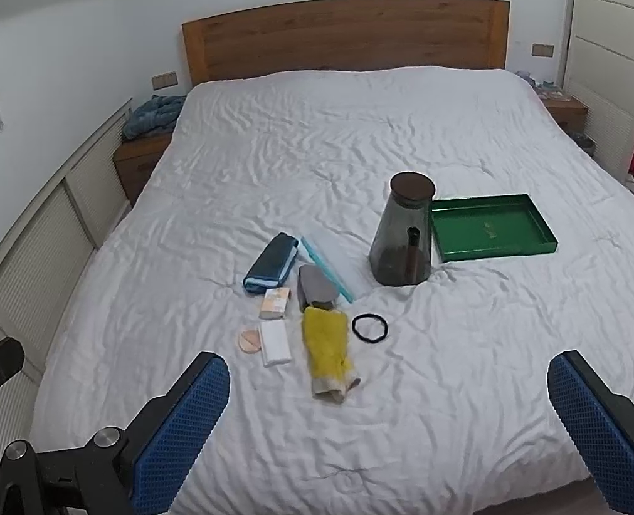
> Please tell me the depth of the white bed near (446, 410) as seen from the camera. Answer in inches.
About 23.5 inches from the camera.
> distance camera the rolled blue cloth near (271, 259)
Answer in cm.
Estimated at 88.6 centimetres.
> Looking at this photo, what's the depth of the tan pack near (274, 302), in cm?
It's roughly 81.3 centimetres from the lens.
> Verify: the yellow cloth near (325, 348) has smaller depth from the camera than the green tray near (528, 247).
yes
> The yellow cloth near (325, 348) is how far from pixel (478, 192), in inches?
Straight line: 26.5 inches.
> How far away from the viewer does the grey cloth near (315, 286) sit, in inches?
31.7 inches from the camera.
